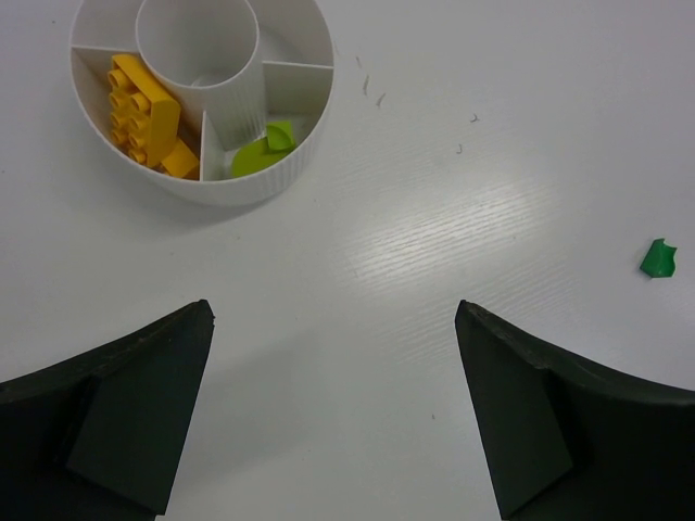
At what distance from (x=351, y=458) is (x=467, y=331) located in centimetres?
22.9

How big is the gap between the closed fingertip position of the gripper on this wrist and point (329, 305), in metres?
0.184

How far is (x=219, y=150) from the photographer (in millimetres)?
281

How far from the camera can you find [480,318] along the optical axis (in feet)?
0.414

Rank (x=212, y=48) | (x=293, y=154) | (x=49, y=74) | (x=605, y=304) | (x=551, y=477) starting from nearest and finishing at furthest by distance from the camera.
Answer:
(x=551, y=477) → (x=293, y=154) → (x=212, y=48) → (x=49, y=74) → (x=605, y=304)

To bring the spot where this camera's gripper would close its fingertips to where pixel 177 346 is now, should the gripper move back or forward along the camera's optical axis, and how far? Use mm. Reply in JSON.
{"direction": "back", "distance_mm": 27}

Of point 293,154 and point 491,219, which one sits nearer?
point 293,154

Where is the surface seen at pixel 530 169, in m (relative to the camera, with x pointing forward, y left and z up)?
(0.365, -0.154, 0.078)

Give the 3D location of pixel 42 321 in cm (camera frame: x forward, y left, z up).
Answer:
(30.4, 22.3, -4.4)

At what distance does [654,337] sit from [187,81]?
43.1cm

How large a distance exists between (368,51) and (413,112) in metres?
0.063

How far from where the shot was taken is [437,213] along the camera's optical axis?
0.350 metres

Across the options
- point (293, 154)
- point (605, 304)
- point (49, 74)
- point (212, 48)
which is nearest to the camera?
point (293, 154)

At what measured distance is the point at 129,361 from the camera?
0.313 feet

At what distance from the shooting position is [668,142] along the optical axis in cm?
38.6

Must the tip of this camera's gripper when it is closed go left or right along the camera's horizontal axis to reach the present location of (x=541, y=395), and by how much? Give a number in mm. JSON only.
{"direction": "right", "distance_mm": 45}

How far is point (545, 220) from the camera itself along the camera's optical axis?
1.190 feet

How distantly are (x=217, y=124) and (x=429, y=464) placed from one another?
29.1 centimetres

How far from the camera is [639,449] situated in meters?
0.057

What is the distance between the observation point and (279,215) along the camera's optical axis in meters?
0.333

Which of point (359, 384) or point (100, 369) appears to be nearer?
point (100, 369)

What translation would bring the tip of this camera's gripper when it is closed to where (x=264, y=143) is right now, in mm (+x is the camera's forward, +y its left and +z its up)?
(127, 50, 95)

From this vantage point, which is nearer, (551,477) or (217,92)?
(551,477)

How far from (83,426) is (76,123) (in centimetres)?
31.7

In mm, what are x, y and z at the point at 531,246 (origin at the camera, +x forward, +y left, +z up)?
(359, -152, 12)

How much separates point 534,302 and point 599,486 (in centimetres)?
30.9

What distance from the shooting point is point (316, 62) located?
0.288 meters
